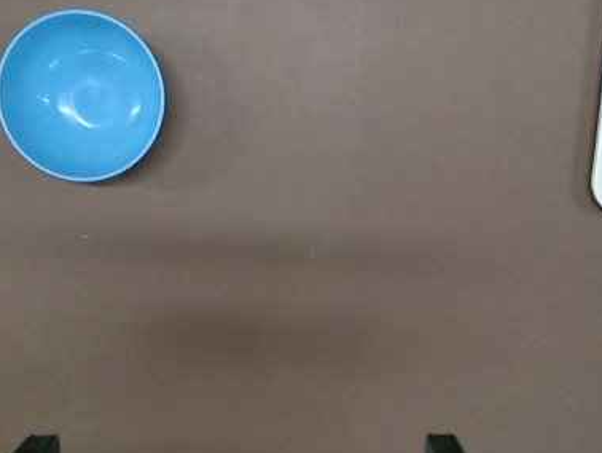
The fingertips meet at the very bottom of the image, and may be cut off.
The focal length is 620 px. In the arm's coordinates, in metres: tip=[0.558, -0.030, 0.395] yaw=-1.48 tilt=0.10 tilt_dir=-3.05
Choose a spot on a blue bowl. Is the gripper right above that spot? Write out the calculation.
Blue bowl: pixel (78, 80)
Going straight down, the gripper lands at: (272, 201)
Offset right in the image ~ -0.163 m
Offset up in the image ~ 0.108 m
Image right, in the arm's axes = (cos(yaw), sin(yaw)) = (cos(-1.48), sin(-1.48)) = (0.091, -0.996)
Image up, in the arm's axes = (-sin(yaw), cos(yaw)) = (0.996, 0.091)
Move = offset right * image right + offset up * image up = -0.163 * (0.091, -0.996) + 0.108 * (0.996, 0.091) = (0.093, 0.172) m
Target = tip + move = (0.558, -0.030) + (0.093, 0.172) = (0.651, 0.142) m
Distance to move = sqrt(0.093**2 + 0.172**2) = 0.196 m
Lined up (within 0.02 m)? 0.196 >= 0.02, so no
